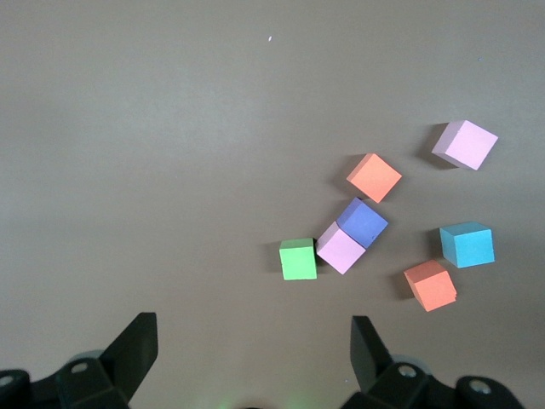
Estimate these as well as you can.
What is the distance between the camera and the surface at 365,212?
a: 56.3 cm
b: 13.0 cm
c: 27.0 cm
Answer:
a
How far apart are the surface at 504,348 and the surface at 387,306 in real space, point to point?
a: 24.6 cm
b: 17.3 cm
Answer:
a
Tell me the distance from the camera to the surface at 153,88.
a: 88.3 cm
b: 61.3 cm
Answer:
b
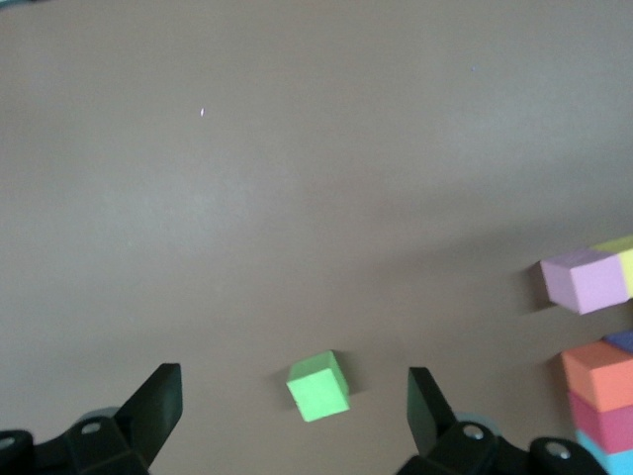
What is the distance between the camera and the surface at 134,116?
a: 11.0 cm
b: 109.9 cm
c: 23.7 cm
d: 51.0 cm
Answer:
d
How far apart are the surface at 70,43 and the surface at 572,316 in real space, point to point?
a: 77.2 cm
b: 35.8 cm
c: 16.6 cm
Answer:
a
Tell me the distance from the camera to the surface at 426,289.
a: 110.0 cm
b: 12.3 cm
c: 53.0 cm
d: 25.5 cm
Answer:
c
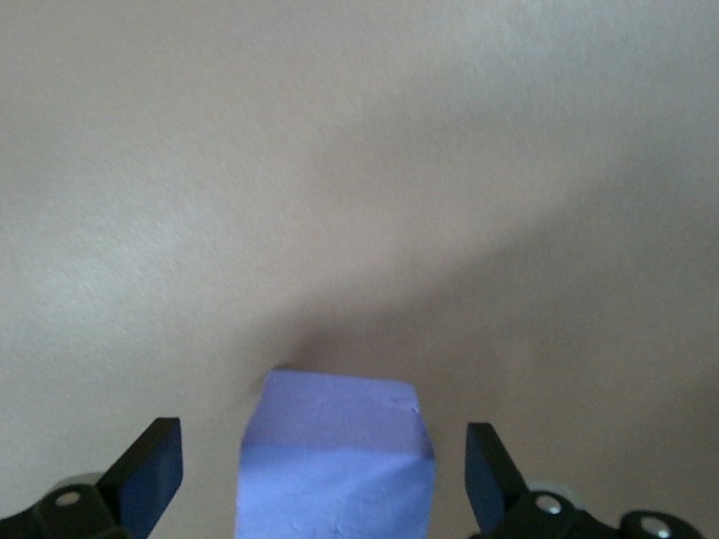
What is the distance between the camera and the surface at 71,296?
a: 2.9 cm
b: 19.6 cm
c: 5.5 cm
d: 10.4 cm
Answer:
b
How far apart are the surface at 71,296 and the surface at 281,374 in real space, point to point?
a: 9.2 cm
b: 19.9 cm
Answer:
a
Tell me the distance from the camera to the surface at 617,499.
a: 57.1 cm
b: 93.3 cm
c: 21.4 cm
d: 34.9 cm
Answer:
c
